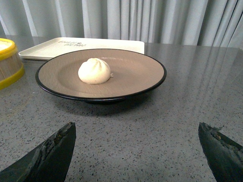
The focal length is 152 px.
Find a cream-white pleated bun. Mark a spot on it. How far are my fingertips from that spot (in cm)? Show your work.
Where the fingertips would meet: pixel (133, 126), depth ~ 10.0 cm
Cream-white pleated bun: pixel (94, 71), depth ~ 25.1 cm
Ahead = object depth - fingertip depth = 25.1 - 10.0 = 15.1 cm
Right of the fingertips ~ -5.3 cm
Down from the fingertips ~ -5.9 cm
Straight-line distance = sqrt(ahead**2 + right**2 + down**2) = sqrt(15.1**2 + (-5.3)**2 + (-5.9)**2) = 17.1 cm
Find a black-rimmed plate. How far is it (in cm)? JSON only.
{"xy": [133, 72], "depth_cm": 30.9}
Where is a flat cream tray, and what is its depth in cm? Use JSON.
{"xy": [49, 47], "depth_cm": 57.9}
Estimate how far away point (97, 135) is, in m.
0.195
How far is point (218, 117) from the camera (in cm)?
23.1
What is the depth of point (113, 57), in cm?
34.8
